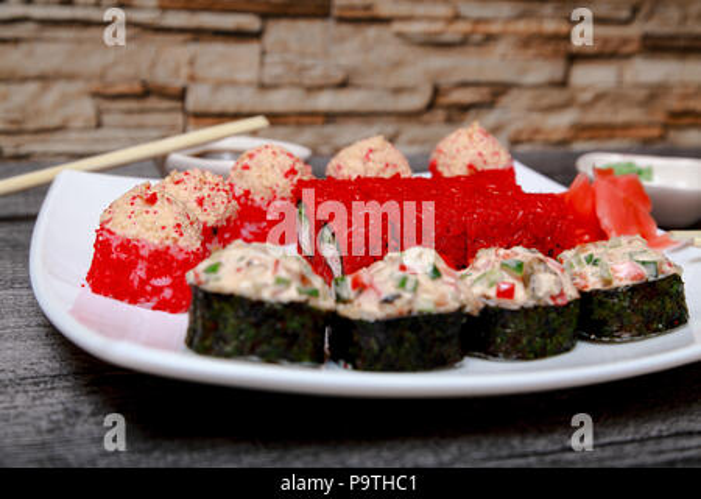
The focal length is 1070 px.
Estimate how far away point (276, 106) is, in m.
0.830
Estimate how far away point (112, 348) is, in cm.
32.9
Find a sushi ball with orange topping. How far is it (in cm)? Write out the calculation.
Location: (147, 250)
Endpoints: (140, 304), (153, 187)
Span in the image = sqrt((153 - 140)^2 + (304 - 187)^2) = 118 px
Real span: about 4.4 cm
Depth = focal length * real span / span in the image = 1070 * 4.4 / 118 = 39.9 cm
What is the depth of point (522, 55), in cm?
87.0
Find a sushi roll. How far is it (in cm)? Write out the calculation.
Location: (257, 306)
Endpoints: (192, 290), (329, 318)
Span in the image = sqrt((329 - 192)^2 + (318 - 290)^2) = 140 px
Real span: about 4.5 cm
Depth = focal length * real span / span in the image = 1070 * 4.5 / 140 = 34.4 cm
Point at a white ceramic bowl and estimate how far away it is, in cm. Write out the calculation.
Location: (223, 153)
Endpoints: (159, 164), (307, 148)
Span in the image = sqrt((307 - 159)^2 + (164 - 148)^2) = 149 px
Real span: about 8.2 cm
Depth = focal length * real span / span in the image = 1070 * 8.2 / 149 = 58.9 cm
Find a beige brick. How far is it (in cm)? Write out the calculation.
Location: (301, 100)
Endpoints: (186, 103), (429, 100)
Span in the image = sqrt((429 - 186)^2 + (103 - 100)^2) = 243 px
Real span: about 18.9 cm
Depth = focal length * real span / span in the image = 1070 * 18.9 / 243 = 83.2 cm
